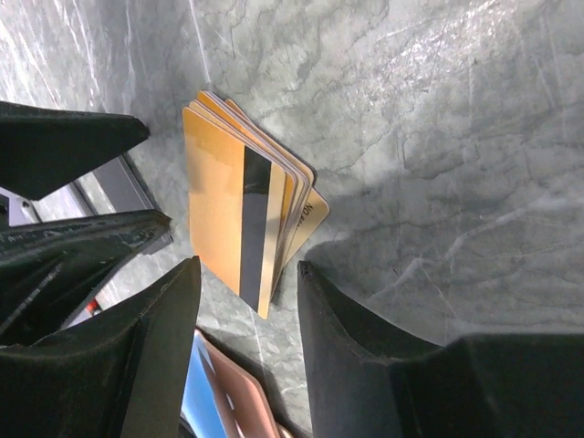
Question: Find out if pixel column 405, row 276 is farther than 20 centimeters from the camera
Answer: No.

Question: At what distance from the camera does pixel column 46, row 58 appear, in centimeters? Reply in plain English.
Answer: From the lens, pixel column 46, row 58 is about 24.8 centimeters away.

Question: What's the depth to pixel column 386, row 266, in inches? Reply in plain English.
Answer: Pixel column 386, row 266 sits 4.8 inches from the camera.

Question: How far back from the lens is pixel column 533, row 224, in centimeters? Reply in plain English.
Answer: The camera is separated from pixel column 533, row 224 by 8.7 centimeters.

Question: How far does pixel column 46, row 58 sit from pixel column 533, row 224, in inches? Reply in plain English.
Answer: A straight line from pixel column 533, row 224 to pixel column 46, row 58 would be 11.3 inches long.

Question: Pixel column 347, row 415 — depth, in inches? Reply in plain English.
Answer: The camera sees pixel column 347, row 415 at a depth of 2.5 inches.

